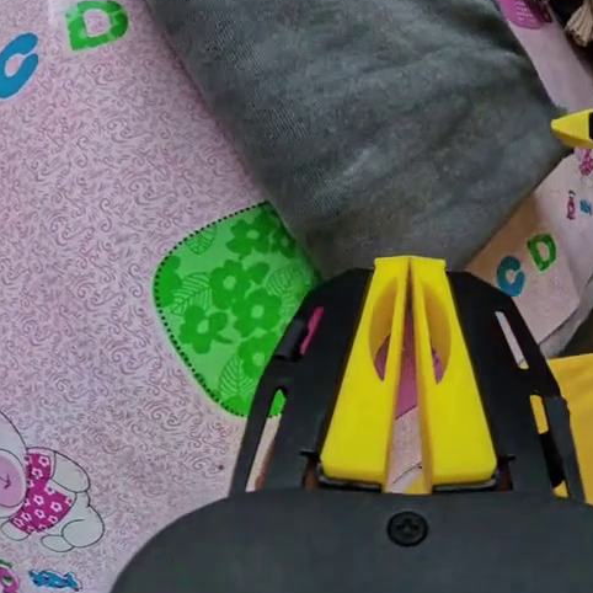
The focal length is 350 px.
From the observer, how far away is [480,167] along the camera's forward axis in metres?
0.24

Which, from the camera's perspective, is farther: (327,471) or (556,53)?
(556,53)

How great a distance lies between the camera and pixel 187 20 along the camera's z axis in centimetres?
17.2

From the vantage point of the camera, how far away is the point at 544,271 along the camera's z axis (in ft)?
1.19

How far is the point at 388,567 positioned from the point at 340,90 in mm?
230

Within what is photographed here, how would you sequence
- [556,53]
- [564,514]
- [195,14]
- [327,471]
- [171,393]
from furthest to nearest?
[556,53]
[171,393]
[195,14]
[327,471]
[564,514]

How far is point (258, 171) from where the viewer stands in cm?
21.4

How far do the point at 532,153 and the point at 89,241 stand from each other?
37.0cm

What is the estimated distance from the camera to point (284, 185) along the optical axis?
0.690ft

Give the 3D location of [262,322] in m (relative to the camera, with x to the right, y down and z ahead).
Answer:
(-0.025, 0.019, 0.255)

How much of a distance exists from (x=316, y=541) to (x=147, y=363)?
0.20 meters

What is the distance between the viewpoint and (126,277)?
0.22m

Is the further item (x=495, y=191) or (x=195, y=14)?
(x=495, y=191)

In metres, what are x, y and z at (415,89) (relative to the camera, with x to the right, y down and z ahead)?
(0.078, -0.149, 0.209)

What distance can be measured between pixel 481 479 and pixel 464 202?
0.751ft

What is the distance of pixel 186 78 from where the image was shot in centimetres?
22.7

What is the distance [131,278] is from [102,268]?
0.02 metres

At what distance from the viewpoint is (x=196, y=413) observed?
0.24 meters

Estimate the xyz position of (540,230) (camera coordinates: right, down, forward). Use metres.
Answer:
(0.310, -0.083, 0.362)

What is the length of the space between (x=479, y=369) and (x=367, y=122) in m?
0.18

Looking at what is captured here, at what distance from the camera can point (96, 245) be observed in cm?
21.1

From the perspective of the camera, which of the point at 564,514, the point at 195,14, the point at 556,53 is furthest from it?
the point at 556,53

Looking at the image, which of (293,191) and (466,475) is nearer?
(466,475)
